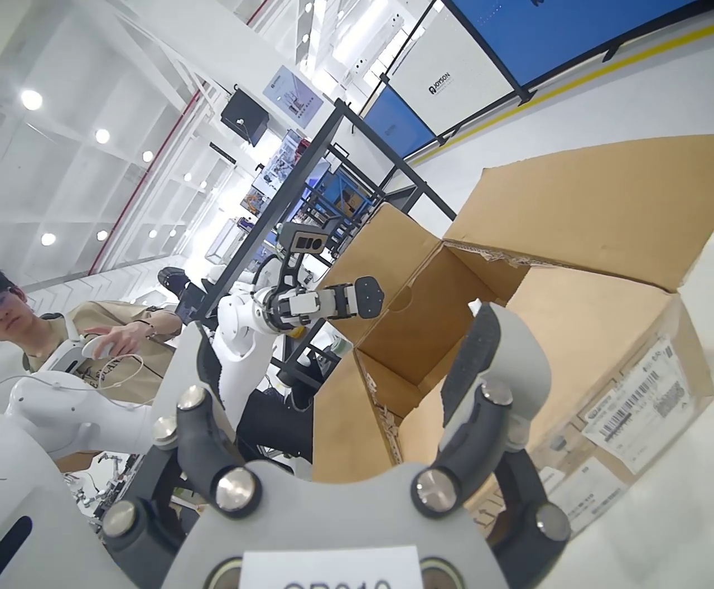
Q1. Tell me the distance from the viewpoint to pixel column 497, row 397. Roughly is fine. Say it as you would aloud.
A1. seven centimetres

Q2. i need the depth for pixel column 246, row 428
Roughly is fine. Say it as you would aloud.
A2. eighty-three centimetres

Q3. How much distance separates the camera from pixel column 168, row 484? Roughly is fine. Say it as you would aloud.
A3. seven centimetres

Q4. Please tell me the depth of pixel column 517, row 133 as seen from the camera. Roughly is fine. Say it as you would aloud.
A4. two hundred sixteen centimetres

